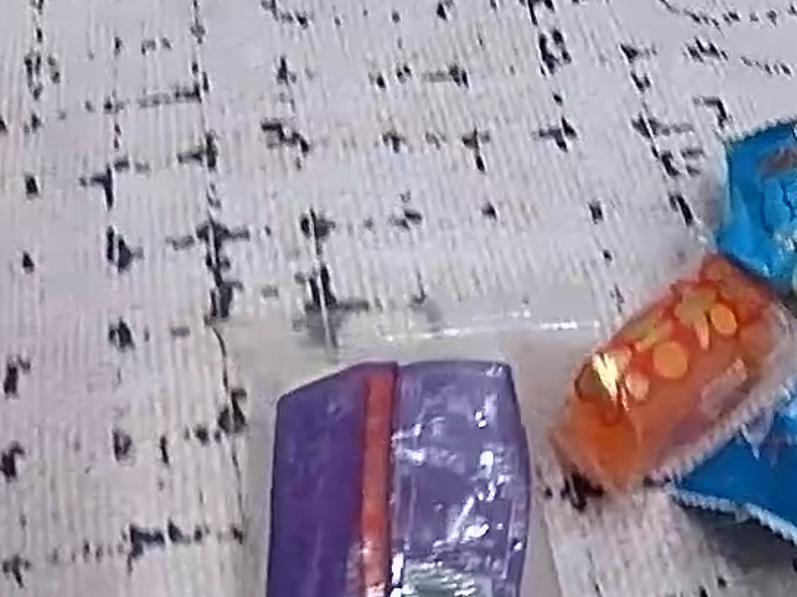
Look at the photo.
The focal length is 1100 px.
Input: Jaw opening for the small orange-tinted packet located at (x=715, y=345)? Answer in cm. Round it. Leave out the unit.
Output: 3
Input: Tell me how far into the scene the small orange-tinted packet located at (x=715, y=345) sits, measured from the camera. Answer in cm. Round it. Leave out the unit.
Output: 19
